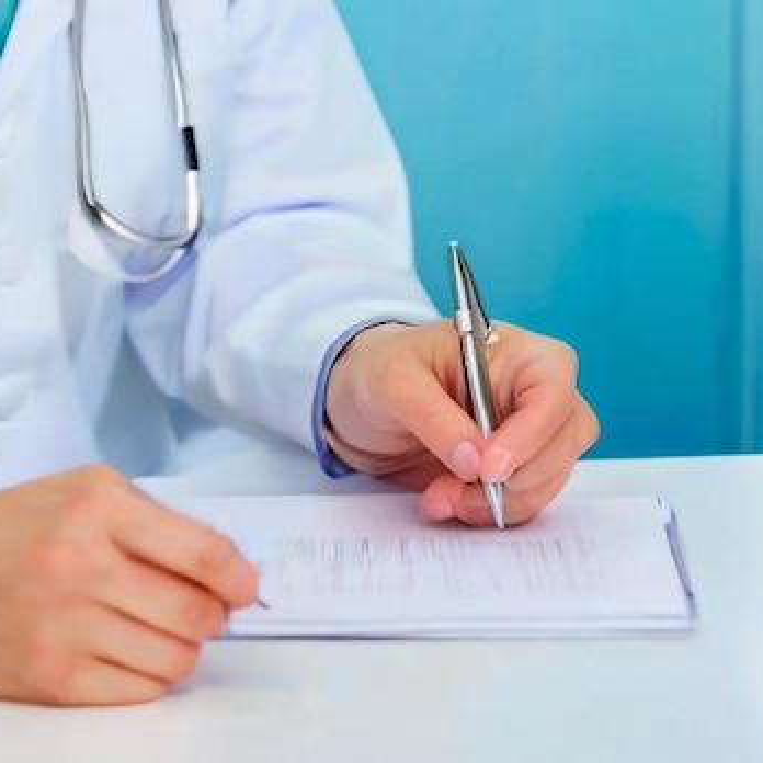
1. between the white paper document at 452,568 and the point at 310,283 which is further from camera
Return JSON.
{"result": "point at 310,283"}
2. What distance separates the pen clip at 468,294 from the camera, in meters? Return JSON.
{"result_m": 1.30}
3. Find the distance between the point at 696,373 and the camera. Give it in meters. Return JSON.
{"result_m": 1.90}
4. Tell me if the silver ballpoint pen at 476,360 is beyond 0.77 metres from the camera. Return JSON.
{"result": true}
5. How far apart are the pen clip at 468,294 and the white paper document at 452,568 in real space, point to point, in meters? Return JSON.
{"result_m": 0.15}
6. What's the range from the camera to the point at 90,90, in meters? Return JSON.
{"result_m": 1.56}
